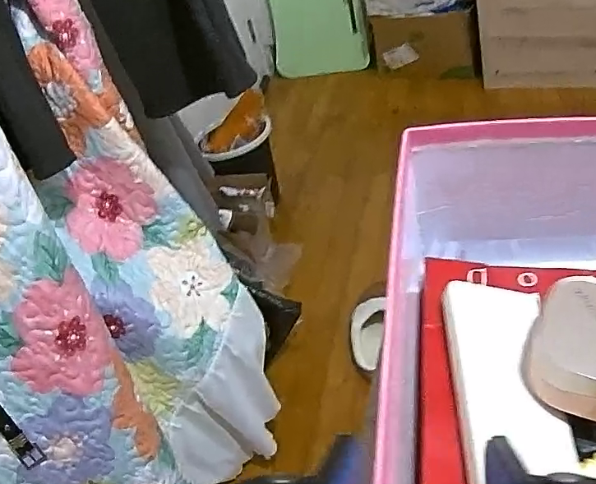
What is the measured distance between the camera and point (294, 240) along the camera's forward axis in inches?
63.92

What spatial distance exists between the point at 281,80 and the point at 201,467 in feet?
5.747

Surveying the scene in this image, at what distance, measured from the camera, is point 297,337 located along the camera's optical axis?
4.429ft

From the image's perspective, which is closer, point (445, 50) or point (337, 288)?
point (337, 288)

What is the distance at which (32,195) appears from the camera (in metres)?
0.663

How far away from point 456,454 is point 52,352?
0.574 m

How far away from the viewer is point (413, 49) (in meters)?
2.100

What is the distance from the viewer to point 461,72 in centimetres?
209.4

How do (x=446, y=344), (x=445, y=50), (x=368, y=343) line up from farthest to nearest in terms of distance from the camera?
(x=445, y=50)
(x=368, y=343)
(x=446, y=344)

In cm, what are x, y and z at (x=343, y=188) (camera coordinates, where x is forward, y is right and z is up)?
(175.5, 12.6, 15.3)

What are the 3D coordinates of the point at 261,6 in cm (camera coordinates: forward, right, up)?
(232.2, -17.1, 93.2)

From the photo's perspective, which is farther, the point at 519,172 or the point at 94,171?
the point at 94,171

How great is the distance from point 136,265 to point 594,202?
0.727 metres

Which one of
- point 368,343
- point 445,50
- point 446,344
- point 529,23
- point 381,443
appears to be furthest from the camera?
point 445,50

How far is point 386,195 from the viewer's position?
1682 millimetres

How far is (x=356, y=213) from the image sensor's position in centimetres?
165.1

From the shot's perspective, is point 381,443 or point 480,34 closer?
point 381,443

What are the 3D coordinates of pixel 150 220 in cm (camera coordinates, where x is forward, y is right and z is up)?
(95.0, -23.2, 3.7)

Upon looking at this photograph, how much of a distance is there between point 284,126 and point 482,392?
1927 millimetres

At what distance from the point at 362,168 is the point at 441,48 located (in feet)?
1.992

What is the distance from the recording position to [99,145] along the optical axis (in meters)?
0.874

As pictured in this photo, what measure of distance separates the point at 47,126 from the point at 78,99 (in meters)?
0.076

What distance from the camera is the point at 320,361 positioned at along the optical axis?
4.212 feet
